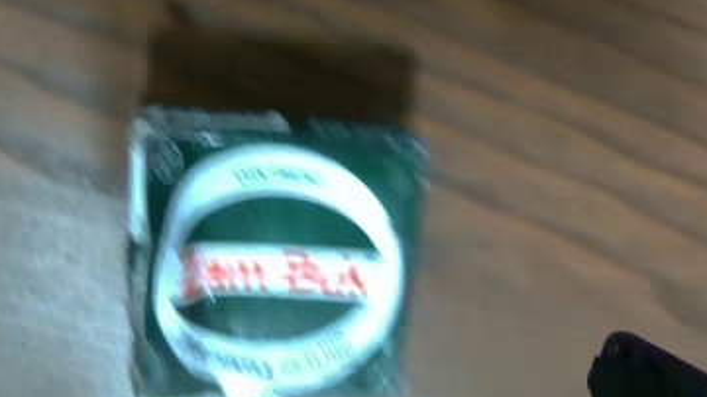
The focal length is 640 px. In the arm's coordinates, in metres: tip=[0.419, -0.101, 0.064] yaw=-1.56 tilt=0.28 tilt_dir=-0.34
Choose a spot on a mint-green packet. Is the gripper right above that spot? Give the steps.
Mint-green packet: at (275, 197)
Spot straight below the gripper: (254, 271)
Offset right in the image ≈ 0.004 m
Offset up in the image ≈ 0.016 m
Image right, in the arm's axes = (cos(yaw), sin(yaw)) = (cos(-1.56), sin(-1.56)) = (0.011, -1.000)
Image up, in the arm's axes = (-sin(yaw), cos(yaw)) = (1.000, 0.011)
Move = offset right · image right + offset up · image up = 0.004 · (0.011, -1.000) + 0.016 · (1.000, 0.011) = (0.016, -0.004) m
New position = tip + move = (0.419, -0.101) + (0.016, -0.004) = (0.435, -0.105) m
Distance to move = √(0.016² + (-0.004)²) = 0.016 m
Lined up (within 0.02 m)? 0.016 < 0.02, so yes
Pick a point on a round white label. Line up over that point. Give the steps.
Round white label: at (258, 368)
Spot straight below the gripper: (254, 271)
Offset right in the image ≈ 0.001 m
Offset up in the image ≈ -0.022 m
Image right, in the arm's axes = (cos(yaw), sin(yaw)) = (cos(-1.56), sin(-1.56)) = (0.011, -1.000)
Image up, in the arm's axes = (-sin(yaw), cos(yaw)) = (1.000, 0.011)
Move = offset right · image right + offset up · image up = 0.001 · (0.011, -1.000) + (-0.022) · (1.000, 0.011) = (-0.022, -0.001) m
New position = tip + move = (0.419, -0.101) + (-0.022, -0.001) = (0.397, -0.102) m
Distance to move = √((-0.022)² + (-0.001)²) = 0.022 m
Lined up already (within 0.02 m)? 0.022 ≥ 0.02, so no
